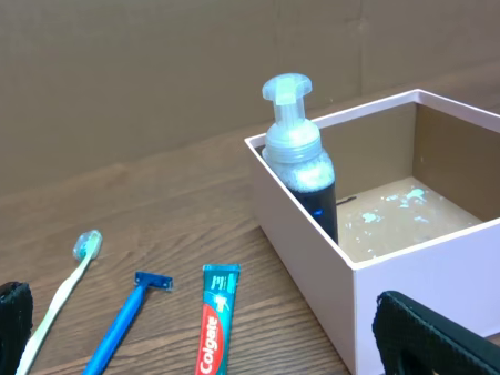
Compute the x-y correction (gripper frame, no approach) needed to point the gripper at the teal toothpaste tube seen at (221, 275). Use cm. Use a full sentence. To center the teal toothpaste tube seen at (221, 275) on the tool axis, the gripper moves 1.8 centimetres right and 15.5 centimetres down.
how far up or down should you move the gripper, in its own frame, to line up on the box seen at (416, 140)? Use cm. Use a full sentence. The up/down move of the end effector in its own frame that lines it up with the box seen at (416, 140) is 6.1 centimetres down.
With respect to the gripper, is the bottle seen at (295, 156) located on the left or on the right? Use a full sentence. Relative to the gripper, the bottle seen at (295, 156) is on the right.
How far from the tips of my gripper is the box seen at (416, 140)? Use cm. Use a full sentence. The gap from the gripper tips to the box seen at (416, 140) is around 37.3 centimetres.
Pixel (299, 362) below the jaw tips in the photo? Yes.
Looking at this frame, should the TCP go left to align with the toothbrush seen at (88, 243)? Yes.
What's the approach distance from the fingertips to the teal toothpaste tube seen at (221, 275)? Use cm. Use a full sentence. The forward offset of the teal toothpaste tube seen at (221, 275) from the gripper's fingertips along the approach axis is 18.7 centimetres.
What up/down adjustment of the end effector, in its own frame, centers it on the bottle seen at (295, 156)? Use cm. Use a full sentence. For the arm to point straight at the bottle seen at (295, 156), its up/down shift in the end effector's frame is 3.4 centimetres down.
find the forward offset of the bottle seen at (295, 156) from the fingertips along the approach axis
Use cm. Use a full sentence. The fingertips would come level with the bottle seen at (295, 156) after a forward move of 17.9 centimetres.
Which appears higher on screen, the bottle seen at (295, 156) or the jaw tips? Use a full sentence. The bottle seen at (295, 156) is higher in the picture.
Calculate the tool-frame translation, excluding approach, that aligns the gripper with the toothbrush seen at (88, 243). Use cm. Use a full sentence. To center the toothbrush seen at (88, 243) on the tool axis, the gripper moves 13.2 centimetres left and 18.0 centimetres down.
